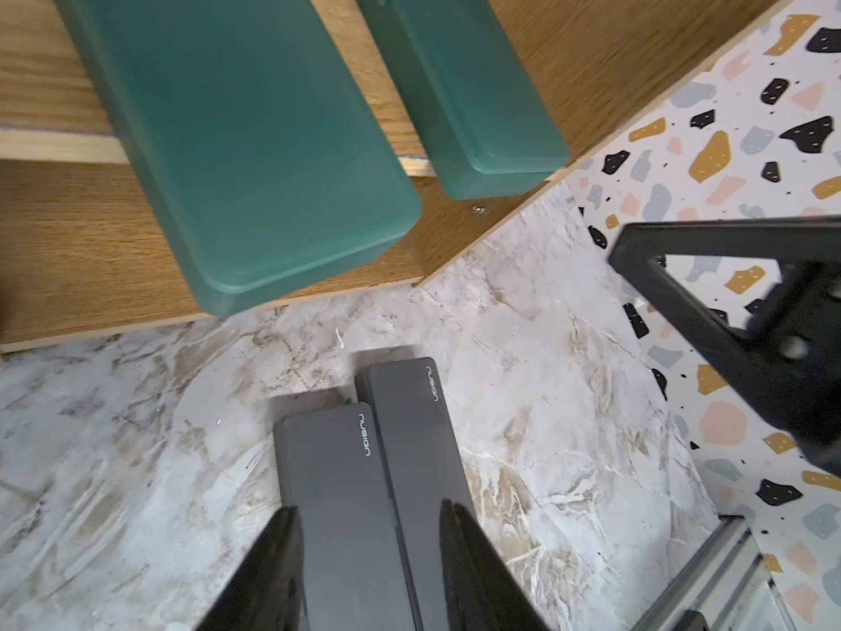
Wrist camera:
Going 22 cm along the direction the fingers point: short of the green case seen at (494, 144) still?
No.
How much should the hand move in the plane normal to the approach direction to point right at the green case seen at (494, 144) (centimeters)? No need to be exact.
Right 5 cm and up 7 cm.
